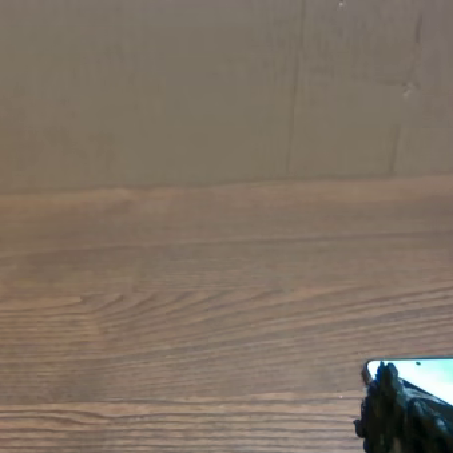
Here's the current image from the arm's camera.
Q: How far must the jaws travel forward to reach the level of the phone at (449, 378)?
a: 302 mm b: 149 mm
A: b
Q: left or right of the jaws: the phone at (449, 378)
a: right b: left
A: a
